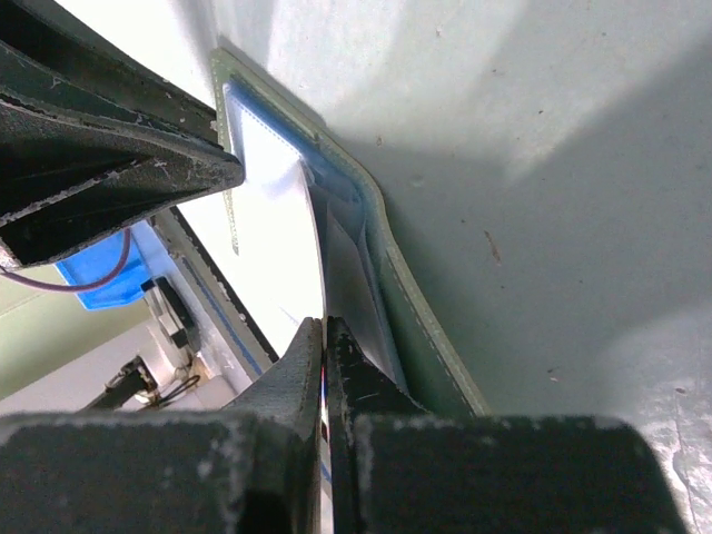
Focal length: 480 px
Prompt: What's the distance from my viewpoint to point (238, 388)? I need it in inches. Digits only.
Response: 22.9

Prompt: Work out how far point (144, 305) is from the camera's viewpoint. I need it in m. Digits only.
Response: 1.948

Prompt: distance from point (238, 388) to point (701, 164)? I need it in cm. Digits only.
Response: 57.7

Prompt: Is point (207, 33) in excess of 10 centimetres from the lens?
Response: Yep.

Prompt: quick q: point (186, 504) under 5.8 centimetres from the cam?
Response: Yep.

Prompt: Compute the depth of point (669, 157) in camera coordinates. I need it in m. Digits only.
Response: 0.065

